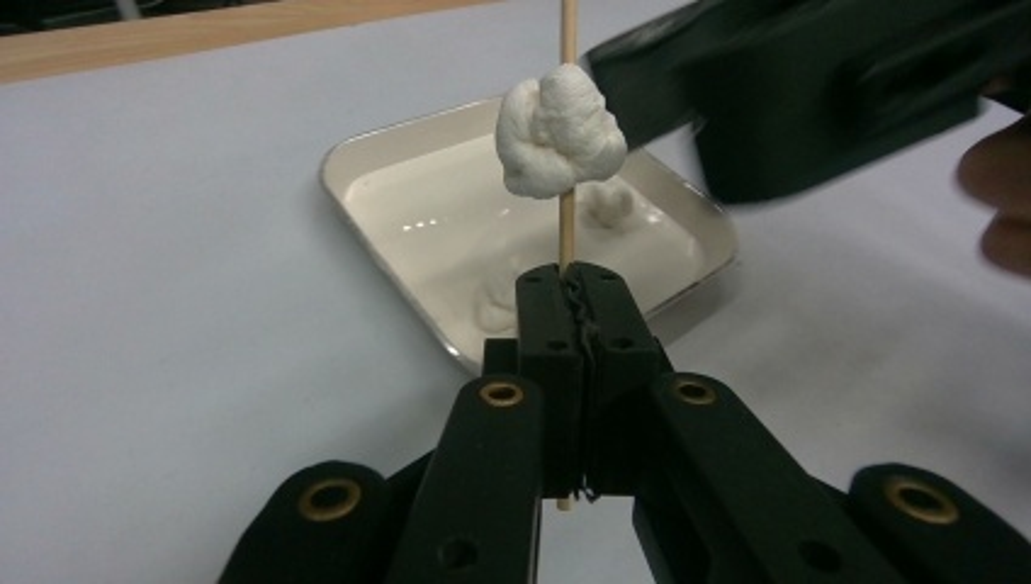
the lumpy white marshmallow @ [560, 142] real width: 27 mm
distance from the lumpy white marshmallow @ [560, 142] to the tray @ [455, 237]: 129 mm
